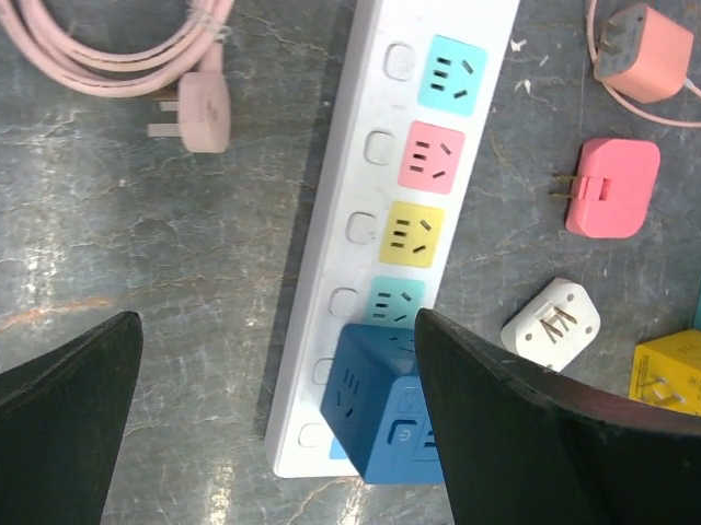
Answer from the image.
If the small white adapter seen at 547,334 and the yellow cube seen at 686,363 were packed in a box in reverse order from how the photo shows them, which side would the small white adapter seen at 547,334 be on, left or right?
Right
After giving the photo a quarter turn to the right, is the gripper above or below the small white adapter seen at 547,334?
Above
